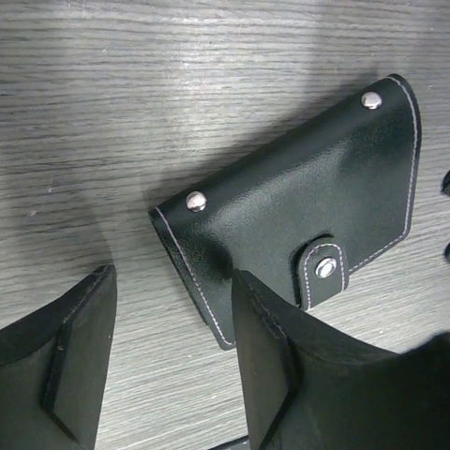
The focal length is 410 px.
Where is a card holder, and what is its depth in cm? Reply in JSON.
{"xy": [299, 213], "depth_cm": 15.3}
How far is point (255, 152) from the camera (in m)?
0.142
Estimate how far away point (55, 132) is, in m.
0.120
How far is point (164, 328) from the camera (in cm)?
17.5
